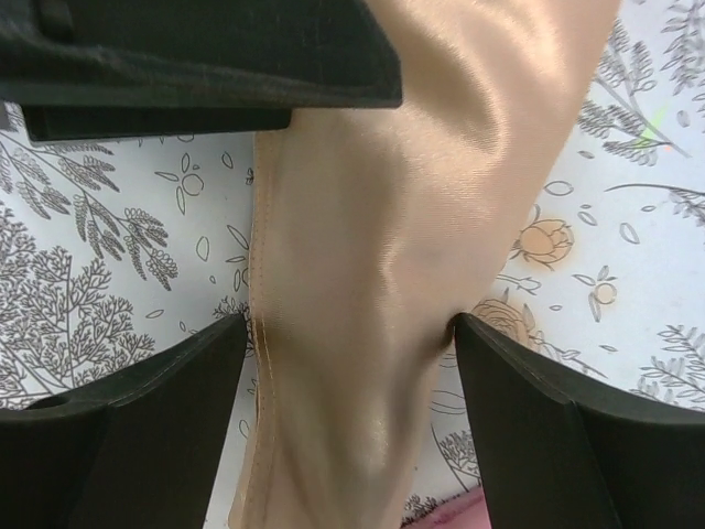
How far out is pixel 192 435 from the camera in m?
0.102

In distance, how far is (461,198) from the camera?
0.423ft

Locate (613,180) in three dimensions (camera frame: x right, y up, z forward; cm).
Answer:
(9.5, 3.2, 15.6)

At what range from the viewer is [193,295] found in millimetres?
164

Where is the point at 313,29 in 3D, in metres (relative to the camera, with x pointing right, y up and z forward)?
(-0.008, 0.047, 0.085)

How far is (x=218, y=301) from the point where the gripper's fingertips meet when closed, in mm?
52

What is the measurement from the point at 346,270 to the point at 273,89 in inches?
2.64

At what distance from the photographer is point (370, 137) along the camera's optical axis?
0.126 metres

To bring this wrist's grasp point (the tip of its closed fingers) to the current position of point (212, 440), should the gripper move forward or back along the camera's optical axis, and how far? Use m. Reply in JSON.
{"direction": "back", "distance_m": 0.034}

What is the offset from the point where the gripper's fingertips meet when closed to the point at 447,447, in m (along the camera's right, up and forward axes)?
(0.038, -0.049, 0.015)

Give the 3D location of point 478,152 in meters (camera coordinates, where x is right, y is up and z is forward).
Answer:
(0.037, 0.034, 0.127)

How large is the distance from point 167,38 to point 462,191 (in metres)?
0.087

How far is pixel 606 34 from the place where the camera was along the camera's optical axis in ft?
0.463

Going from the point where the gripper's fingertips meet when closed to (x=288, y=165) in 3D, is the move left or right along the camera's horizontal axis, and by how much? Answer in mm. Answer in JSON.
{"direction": "left", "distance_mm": 20}

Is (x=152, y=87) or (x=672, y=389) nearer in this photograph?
(x=152, y=87)

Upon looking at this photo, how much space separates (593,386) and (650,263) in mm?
99

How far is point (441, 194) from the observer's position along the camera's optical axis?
0.127 meters

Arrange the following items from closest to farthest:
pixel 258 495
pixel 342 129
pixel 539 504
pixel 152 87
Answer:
pixel 152 87 < pixel 539 504 < pixel 342 129 < pixel 258 495

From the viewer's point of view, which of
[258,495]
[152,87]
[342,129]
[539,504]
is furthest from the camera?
[258,495]

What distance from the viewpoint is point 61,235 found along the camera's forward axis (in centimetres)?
16.5

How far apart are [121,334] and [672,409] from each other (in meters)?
0.171

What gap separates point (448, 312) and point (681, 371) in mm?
95

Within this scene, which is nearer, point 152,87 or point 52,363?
point 152,87

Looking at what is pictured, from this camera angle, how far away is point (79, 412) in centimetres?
6.6

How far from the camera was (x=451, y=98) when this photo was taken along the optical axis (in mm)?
123

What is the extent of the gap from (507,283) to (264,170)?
97mm

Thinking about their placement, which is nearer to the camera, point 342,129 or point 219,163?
point 342,129
